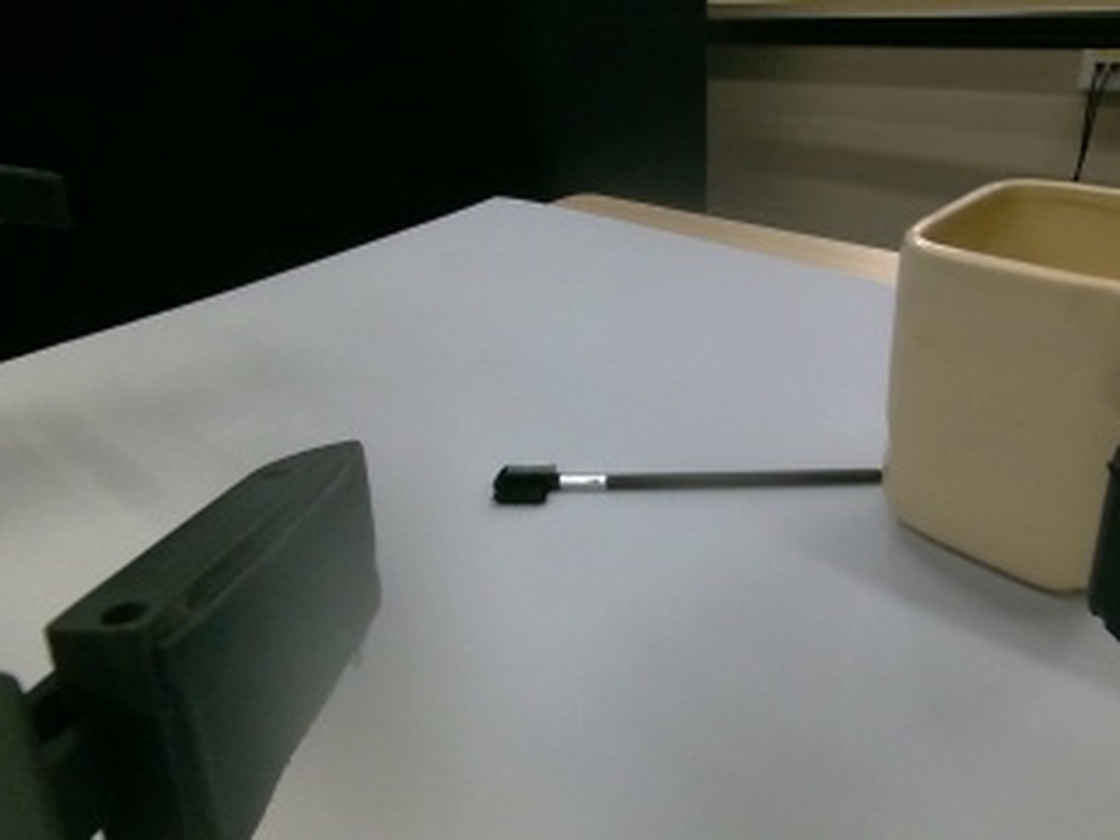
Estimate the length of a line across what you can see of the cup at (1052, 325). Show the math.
Real size ≈ 13.0 cm
Opposite edges: (980, 557), (1097, 186)
Apparent size = √((1097 - 980)² + (557 - 186)²) = 389 px
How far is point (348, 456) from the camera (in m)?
0.084
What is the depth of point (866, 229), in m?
1.656
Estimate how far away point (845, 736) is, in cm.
21.3
